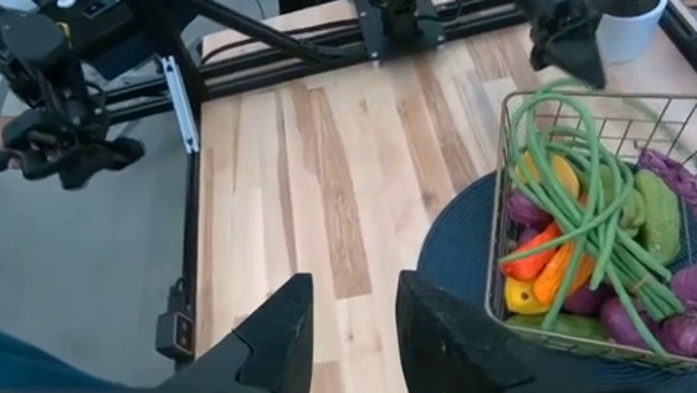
pixel (209, 356) z-depth: 6.5 centimetres
pixel (328, 370) compared to pixel (552, 274), nearer: pixel (552, 274)
depth diff pixel (80, 240) - pixel (638, 180): 118.2 centimetres
pixel (583, 28) distance from lens: 54.1 centimetres
